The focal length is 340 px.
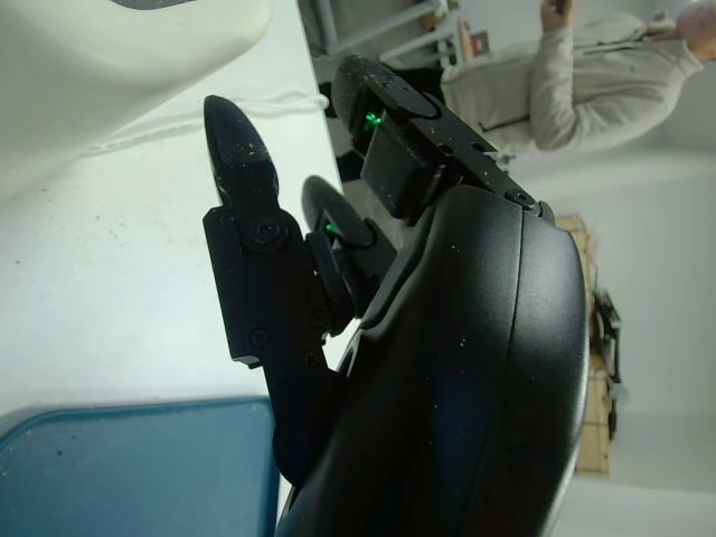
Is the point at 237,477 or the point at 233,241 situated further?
the point at 237,477

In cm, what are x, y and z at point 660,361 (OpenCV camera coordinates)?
(274.4, 86.5, 286.9)

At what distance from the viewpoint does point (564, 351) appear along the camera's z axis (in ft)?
0.204

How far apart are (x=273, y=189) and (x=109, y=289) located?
208 millimetres

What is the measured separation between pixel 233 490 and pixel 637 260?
3657mm

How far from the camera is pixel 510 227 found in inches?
2.86

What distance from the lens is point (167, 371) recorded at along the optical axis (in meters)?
0.258

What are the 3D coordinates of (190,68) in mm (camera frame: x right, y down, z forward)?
(-46, -58, 99)

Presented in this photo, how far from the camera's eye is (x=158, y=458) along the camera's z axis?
24.4cm

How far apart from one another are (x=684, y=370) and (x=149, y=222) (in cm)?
408.7

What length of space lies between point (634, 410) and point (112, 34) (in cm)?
417.8

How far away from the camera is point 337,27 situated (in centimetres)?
225.5

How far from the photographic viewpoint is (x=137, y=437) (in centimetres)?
23.4

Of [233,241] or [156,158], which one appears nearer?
[233,241]

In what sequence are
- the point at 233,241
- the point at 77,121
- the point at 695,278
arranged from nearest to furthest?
1. the point at 233,241
2. the point at 77,121
3. the point at 695,278

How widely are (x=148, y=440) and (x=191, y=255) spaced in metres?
0.141

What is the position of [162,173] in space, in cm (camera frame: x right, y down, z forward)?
(-14.7, -7.1, 26.9)

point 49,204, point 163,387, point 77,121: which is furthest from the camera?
point 163,387

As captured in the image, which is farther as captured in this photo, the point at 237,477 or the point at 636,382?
the point at 636,382

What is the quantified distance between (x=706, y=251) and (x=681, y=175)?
0.651 metres

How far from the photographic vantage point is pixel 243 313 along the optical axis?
0.244 feet

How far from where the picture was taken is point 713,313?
2662 millimetres

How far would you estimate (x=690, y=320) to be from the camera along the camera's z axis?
8.995ft
